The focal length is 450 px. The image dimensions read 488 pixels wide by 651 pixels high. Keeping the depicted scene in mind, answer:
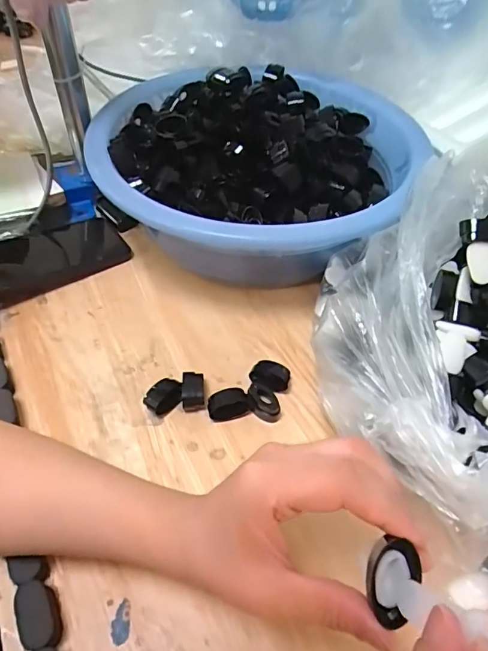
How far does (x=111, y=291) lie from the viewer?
18.43 inches

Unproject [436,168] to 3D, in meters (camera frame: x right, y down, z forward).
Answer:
(0.179, -0.145, 0.419)

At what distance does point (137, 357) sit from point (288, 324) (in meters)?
0.15

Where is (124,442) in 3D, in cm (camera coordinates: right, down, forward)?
(-9.4, 9.2, 35.8)

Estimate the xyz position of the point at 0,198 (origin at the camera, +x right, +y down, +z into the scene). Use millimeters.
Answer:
(-278, -145, 516)

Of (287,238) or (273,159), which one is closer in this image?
(287,238)

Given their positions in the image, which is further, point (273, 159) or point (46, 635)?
point (273, 159)

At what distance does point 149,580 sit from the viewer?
0.954ft

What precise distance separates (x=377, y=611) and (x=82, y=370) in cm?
30.2

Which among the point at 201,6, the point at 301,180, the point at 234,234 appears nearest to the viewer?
the point at 234,234

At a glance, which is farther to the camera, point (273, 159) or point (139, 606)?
point (273, 159)

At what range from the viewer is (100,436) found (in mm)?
359

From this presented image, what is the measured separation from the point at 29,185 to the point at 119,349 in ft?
0.82

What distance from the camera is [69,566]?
29.6 cm

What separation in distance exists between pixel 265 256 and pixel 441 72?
1.201ft

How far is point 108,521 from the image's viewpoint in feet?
0.81

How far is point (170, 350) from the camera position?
1.375 ft

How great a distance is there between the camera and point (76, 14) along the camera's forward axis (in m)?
1.11

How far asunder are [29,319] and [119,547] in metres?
0.28

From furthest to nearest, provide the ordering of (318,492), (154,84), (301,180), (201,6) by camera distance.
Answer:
(201,6)
(154,84)
(301,180)
(318,492)

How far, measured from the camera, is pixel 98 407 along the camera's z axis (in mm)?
376

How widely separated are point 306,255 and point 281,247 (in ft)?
0.11

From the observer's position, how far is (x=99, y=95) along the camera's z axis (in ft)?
1.84
